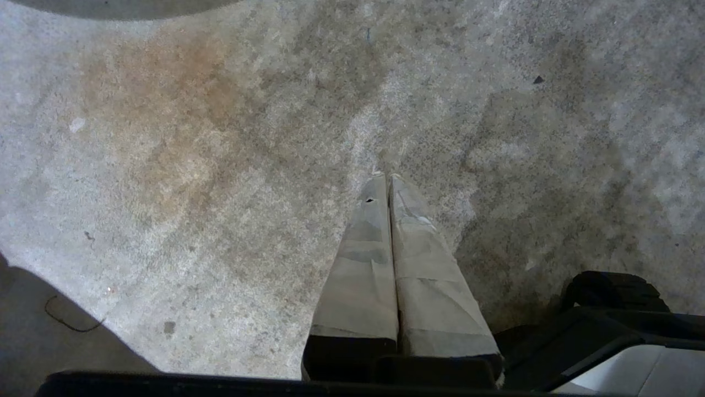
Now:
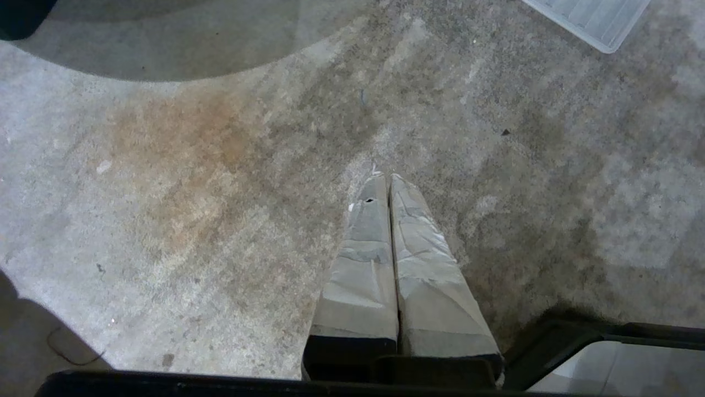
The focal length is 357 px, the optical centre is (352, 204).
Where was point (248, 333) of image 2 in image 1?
[248, 302]
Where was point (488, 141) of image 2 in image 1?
[516, 91]
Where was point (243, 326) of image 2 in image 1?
[244, 295]
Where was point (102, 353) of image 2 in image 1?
[102, 320]
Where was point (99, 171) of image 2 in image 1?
[72, 129]
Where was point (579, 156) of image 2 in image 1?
[623, 108]
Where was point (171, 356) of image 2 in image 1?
[172, 324]
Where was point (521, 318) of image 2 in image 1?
[539, 288]
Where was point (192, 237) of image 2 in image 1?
[183, 203]
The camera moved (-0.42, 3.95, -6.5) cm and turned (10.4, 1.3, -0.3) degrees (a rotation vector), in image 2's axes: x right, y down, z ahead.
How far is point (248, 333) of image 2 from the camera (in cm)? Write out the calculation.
Match in image 1: (248, 302)
Lens distortion: small
Without the rotation = (248, 302) rotated by (-10.4, -1.3, 0.3) degrees = (231, 377)
Shift in y = 377 - 333 = 44 px
Pixels from centre = 377 - 204 = 173 px
Depth = (focal length * move down - pixels from centre * move ahead) / shift = (357 * 3.95 - 173 * (-6.5)) / 44 = (1410.15 - (-1124.5)) / 44 = 2534.65 / 44 = 57.6 cm
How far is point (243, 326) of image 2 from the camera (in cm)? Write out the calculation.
Match in image 1: (244, 295)
Lens distortion: small
Without the rotation = (244, 295) rotated by (-10.4, -1.3, 0.3) degrees = (227, 369)
Shift in y = 369 - 326 = 43 px
Pixels from centre = 369 - 204 = 165 px
Depth = (focal length * move down - pixels from centre * move ahead) / shift = (357 * 3.95 - 165 * (-6.5)) / 43 = (1410.15 - (-1072.5)) / 43 = 2482.65 / 43 = 57.7 cm
